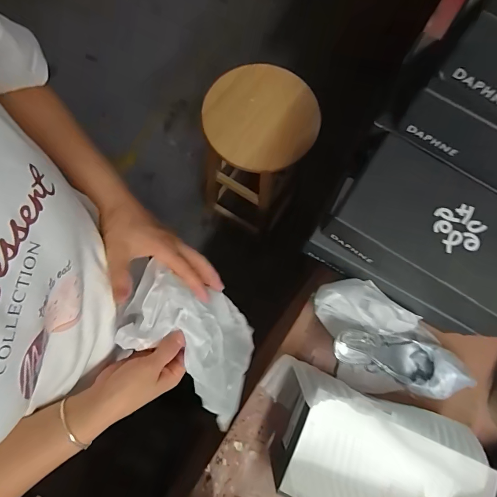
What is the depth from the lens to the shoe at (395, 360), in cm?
57.0
